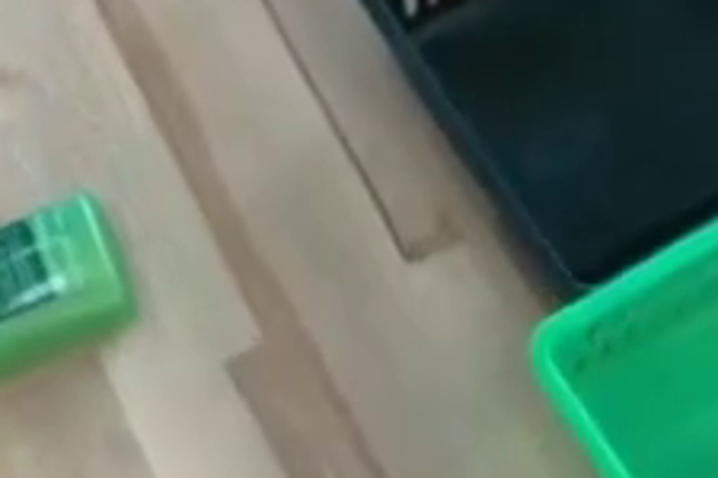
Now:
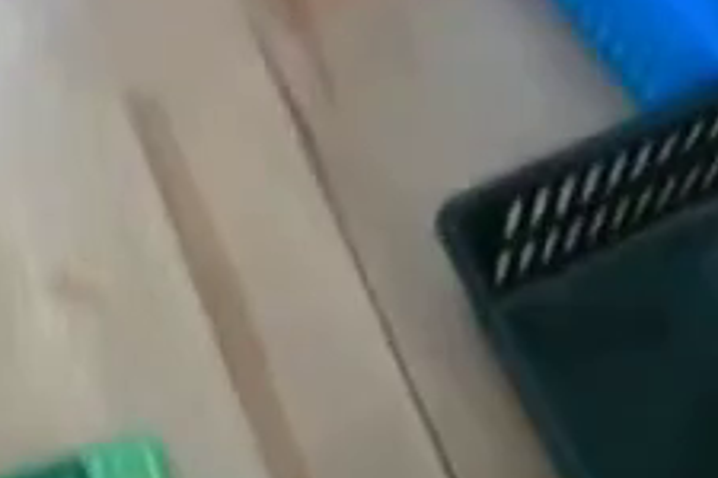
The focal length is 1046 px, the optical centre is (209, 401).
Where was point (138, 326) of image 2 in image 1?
[74, 106]
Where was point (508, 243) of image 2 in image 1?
out of view
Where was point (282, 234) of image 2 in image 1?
[203, 1]
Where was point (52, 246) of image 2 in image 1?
out of view
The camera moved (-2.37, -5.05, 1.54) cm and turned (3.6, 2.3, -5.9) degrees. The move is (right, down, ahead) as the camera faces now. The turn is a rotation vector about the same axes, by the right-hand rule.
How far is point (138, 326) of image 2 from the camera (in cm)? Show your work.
Same point in image 1: (74, 106)
Lens distortion: small
With the camera's turn undone = (74, 106) rotated by (-3.6, -2.3, 5.9) degrees = (61, 160)
Shift in y = 160 - 326 = -166 px
Pixels from centre = 160 - 401 = -241 px
Depth = (focal length × move down - pixels from centre × move ahead) / shift = (1046 × (-5.05) - (-241) × 1.54) / (-166) = (-5282.3 - (-371.14)) / (-166) = -4911.16 / (-166) = 29.6 cm
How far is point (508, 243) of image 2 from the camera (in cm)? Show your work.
Same point in image 1: out of view, so can't triangulate
Estimated depth ≈ 25.9 cm
